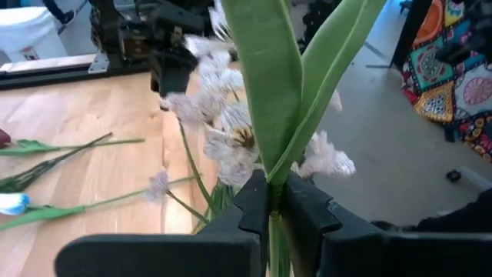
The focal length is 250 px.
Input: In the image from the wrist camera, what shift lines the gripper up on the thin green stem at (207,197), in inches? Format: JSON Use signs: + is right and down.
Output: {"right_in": -3.1, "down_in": 7.0}
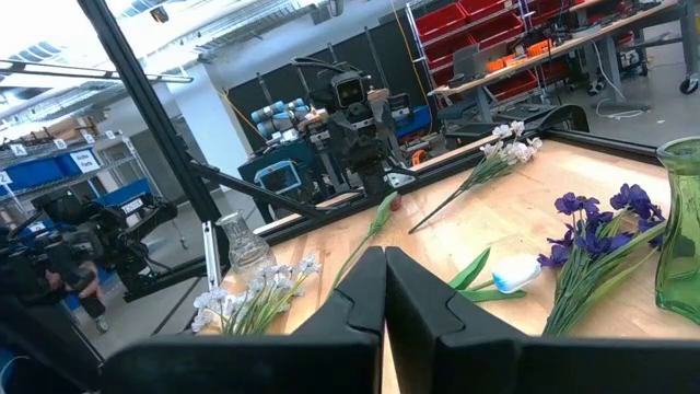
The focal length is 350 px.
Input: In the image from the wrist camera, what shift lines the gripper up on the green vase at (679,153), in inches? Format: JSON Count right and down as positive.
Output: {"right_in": 8.2, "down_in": -0.1}
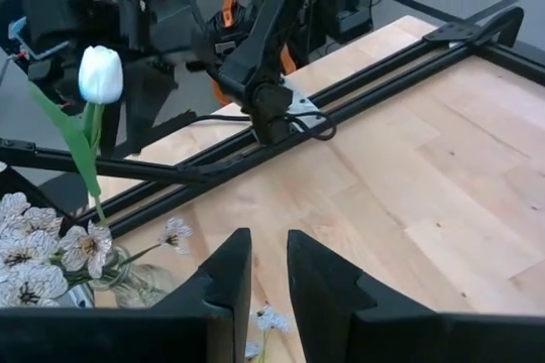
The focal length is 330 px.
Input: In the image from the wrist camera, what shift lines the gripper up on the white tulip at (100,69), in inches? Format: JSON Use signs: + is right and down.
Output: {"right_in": -4.4, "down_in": -2.0}
